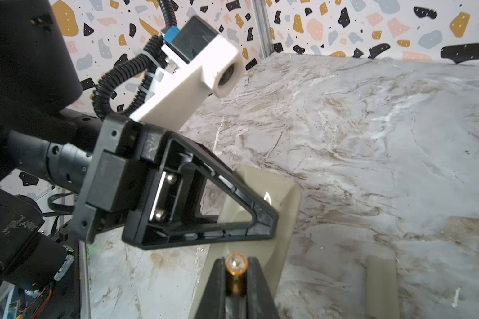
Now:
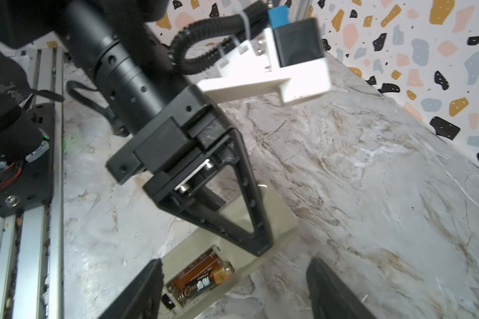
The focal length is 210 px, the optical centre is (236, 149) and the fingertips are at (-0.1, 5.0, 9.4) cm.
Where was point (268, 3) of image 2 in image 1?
[162, 33]
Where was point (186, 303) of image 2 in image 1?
out of view
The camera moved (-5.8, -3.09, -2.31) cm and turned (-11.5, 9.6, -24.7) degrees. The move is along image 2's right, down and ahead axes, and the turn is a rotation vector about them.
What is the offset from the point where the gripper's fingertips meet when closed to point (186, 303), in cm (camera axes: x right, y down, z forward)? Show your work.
Match in image 1: out of view, so can't triangulate
Estimated depth ≈ 15.7 cm
Right of the camera ≈ -3.7 cm
Down from the camera ≈ 10.9 cm
Offset = (right, down, depth) - fingertips = (-3.7, 10.9, 15.7) - (-0.1, 5.0, 9.4) = (-3.6, 5.9, 6.3) cm
Between the fingers? no
